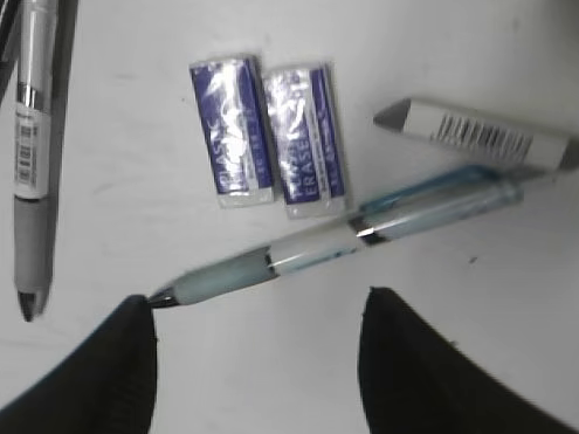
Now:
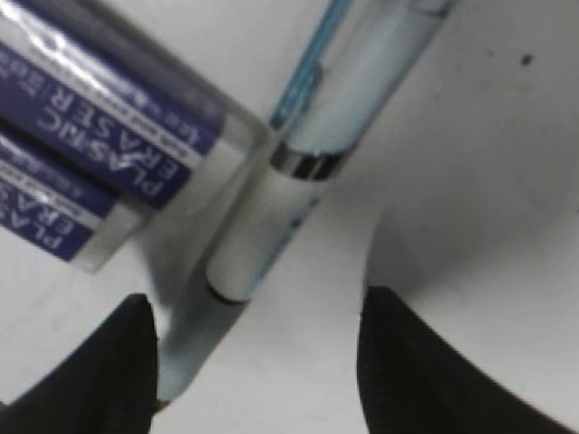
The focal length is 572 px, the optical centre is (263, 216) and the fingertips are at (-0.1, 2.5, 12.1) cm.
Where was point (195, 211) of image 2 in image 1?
[302, 214]
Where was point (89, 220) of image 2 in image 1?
[252, 184]
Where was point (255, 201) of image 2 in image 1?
[327, 232]
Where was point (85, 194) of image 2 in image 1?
[264, 171]
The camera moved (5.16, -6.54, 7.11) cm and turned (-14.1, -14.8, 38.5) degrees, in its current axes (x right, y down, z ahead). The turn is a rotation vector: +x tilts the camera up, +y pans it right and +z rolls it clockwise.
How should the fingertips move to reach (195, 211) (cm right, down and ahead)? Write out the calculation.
In image 1: (302, 214)
Lens distortion: small
With the camera's turn undone = (302, 214) rotated by (14.1, 14.8, -38.5) degrees = (390, -1)
Shift in y = -1 − 211 = -212 px
Pixels from centre = -1 − 216 = -217 px
Depth = (focal length × move down − pixels from centre × move ahead) ÷ shift = (572 × (-6.54) − (-217) × 7.11) ÷ (-212) = (-3740.88 − (-1542.87)) ÷ (-212) = -2198.01 ÷ (-212) = 10.4 cm
Right of the camera = (x − centre x) × depth ÷ focal length = (195 − 263) × 10.4 ÷ 572 = -1.2 cm
Down from the camera = (y − centre y) × depth ÷ focal length = (211 − 216) × 10.4 ÷ 572 = -0.1 cm
From the fingertips = (right, down, depth) − fingertips = (-1.2, -0.1, 10.4) − (-0.1, 2.5, 12.1) = (-1.1, -2.6, -1.7) cm
Would the fingertips close on that exact spot? no
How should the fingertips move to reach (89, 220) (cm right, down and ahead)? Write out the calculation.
In image 1: (252, 184)
Lens distortion: small
With the camera's turn undone = (252, 184) rotated by (14.1, 14.8, -38.5) degrees = (327, 10)
Shift in x = 327 − 89 = 238 px
Pixels from centre = 327 − 263 = 64 px
Depth = (focal length × move right − pixels from centre × move ahead) ÷ shift = (572 × 5.16 − 64 × 7.11) ÷ 238 = (2951.52 − 455.04) ÷ 238 = 2496.48 ÷ 238 = 10.5 cm
Right of the camera = (x − centre x) × depth ÷ focal length = (89 − 263) × 10.5 ÷ 572 = -3.2 cm
Down from the camera = (y − centre y) × depth ÷ focal length = (220 − 216) × 10.5 ÷ 572 = 0.1 cm
From the fingertips = (right, down, depth) − fingertips = (-3.2, 0.1, 10.5) − (-0.1, 2.5, 12.1) = (-3.1, -2.4, -1.6) cm
Would the fingertips close on that exact spot? no
